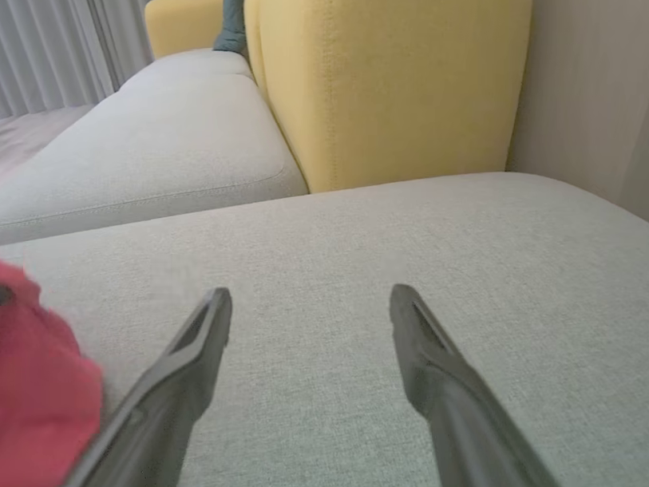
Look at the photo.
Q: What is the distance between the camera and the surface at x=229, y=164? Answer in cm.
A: Approximately 66.2 centimeters.
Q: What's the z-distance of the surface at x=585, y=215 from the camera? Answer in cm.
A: Approximately 39.1 centimeters.
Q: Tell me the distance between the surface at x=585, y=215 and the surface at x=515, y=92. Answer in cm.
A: Approximately 27.9 centimeters.
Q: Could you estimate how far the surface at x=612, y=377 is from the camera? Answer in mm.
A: Approximately 222 millimeters.
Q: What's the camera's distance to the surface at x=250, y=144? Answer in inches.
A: Approximately 29.0 inches.
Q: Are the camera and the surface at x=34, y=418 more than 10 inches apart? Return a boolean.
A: False
